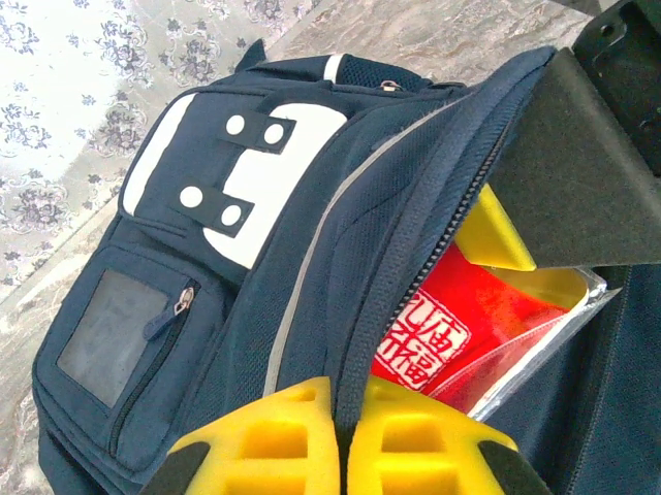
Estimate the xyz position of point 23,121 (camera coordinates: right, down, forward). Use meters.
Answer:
(-0.287, -0.117, 0.368)

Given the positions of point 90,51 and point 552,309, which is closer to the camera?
point 552,309

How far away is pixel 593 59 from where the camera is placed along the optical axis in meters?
0.098

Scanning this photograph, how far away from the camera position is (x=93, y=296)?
0.303m

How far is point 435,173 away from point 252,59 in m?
0.479

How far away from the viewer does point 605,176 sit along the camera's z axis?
100 millimetres

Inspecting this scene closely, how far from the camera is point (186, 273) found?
10.28 inches

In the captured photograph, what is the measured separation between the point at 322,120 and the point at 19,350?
376mm

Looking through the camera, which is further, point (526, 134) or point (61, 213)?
point (61, 213)

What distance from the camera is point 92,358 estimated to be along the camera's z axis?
27.9 cm

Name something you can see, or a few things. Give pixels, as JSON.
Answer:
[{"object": "red packet", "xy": [454, 321]}, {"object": "student bag", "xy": [239, 310]}]

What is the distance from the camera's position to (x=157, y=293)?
0.885 feet

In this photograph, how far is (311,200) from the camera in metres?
0.213

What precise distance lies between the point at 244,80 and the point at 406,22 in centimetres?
22.9

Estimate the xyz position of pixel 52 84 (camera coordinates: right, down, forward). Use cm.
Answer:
(-26.1, -15.1, 36.9)

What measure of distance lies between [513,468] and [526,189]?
8.2 centimetres

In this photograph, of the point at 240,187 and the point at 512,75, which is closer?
the point at 512,75

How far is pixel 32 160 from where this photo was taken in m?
0.391
